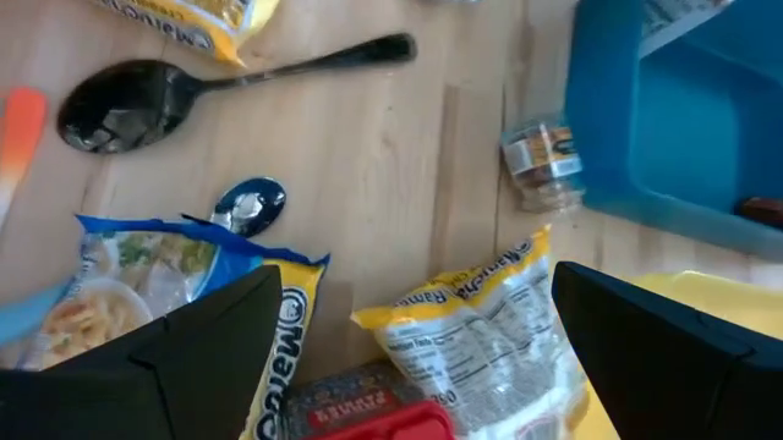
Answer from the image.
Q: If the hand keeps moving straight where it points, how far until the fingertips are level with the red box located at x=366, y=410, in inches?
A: It's 1.1 in.
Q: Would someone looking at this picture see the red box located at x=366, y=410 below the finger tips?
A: Yes.
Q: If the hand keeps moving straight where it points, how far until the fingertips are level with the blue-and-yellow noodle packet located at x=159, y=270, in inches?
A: It's 2.1 in.
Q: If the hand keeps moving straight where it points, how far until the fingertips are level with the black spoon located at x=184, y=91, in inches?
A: It's 4.7 in.
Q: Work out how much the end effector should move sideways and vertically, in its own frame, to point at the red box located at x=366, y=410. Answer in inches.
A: To center the red box located at x=366, y=410 on the tool axis, the gripper moves 0.8 in left and 2.9 in down.
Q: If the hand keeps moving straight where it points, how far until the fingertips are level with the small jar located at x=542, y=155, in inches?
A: It's 5.5 in.
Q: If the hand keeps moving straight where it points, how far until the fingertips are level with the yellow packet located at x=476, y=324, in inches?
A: It's 2.8 in.
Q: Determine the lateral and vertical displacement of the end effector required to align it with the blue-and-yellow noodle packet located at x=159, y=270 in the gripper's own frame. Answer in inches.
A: It's 4.3 in left and 0.9 in down in the gripper's frame.
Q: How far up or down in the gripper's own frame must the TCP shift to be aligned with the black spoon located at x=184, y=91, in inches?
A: The gripper's vertical error to the black spoon located at x=184, y=91, expressed in its own frame, is 1.8 in up.
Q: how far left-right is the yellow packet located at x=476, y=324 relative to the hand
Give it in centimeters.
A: Probably 3.3 cm right.
